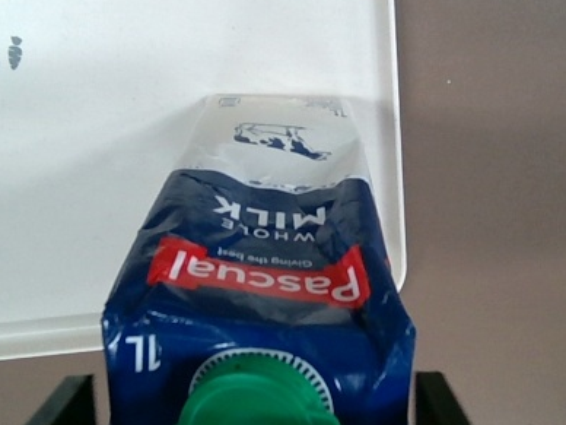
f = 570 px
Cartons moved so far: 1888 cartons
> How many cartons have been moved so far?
So far, 1888 cartons have been moved.
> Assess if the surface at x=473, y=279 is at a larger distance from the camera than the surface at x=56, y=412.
Yep.
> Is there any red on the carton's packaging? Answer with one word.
Yes
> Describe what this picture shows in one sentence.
A blue and white Pascual whole milk carton with a green cap appears upside down in the view, in front of a white tray on a brown surface, with dark gripper tips on either side of it.
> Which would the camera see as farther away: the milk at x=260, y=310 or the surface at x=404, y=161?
The surface at x=404, y=161.
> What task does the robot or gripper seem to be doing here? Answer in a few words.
Handling a milk carton
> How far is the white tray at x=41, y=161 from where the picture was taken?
309 millimeters.
